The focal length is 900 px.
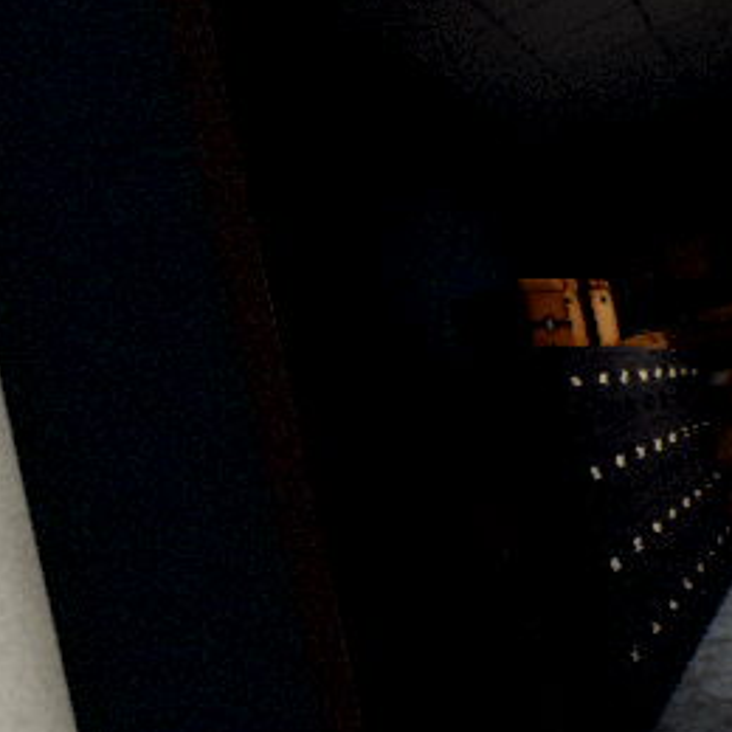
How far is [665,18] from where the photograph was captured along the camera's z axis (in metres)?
5.19

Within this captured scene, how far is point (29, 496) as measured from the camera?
70.9 inches

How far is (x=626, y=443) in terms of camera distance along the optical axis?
375 centimetres

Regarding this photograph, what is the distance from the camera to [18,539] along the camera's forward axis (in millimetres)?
1749

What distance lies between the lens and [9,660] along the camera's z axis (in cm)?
164
